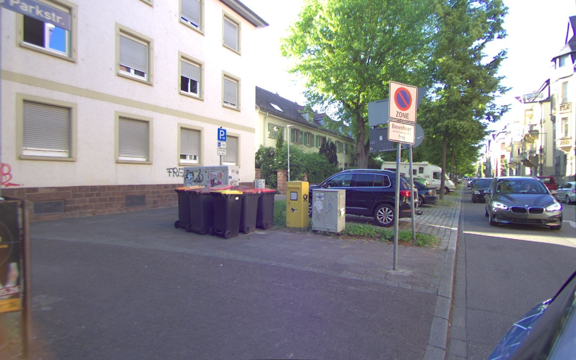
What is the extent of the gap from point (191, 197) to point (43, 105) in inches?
226

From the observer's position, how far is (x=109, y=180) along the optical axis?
411 inches

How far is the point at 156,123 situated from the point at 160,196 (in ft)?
9.35

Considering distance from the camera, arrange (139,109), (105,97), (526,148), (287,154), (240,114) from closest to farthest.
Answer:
1. (105,97)
2. (139,109)
3. (240,114)
4. (287,154)
5. (526,148)

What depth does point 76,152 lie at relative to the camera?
9552 millimetres

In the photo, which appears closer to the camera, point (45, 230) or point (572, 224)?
point (45, 230)

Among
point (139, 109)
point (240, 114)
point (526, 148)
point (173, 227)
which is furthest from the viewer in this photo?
point (526, 148)

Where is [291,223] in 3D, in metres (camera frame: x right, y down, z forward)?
(0.20, 1.23, 8.07)

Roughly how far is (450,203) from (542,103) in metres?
38.9

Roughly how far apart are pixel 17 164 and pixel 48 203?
1.31m

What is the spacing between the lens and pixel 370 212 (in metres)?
9.12

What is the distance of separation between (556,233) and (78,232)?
1228cm

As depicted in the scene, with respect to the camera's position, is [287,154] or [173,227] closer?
[173,227]

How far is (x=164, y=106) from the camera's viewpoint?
12.3m

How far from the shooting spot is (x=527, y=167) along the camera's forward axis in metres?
53.8

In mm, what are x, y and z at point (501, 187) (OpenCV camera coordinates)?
(8532, 396, 11706)

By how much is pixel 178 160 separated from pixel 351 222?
26.9ft

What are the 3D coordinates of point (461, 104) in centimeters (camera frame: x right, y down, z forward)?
(949, -370, 1592)

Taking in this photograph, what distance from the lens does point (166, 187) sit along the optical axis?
12325 millimetres

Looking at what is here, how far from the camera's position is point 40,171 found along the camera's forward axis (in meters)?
8.73

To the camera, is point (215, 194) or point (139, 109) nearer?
point (215, 194)

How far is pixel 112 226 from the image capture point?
25.7 ft

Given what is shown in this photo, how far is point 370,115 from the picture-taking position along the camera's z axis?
764cm
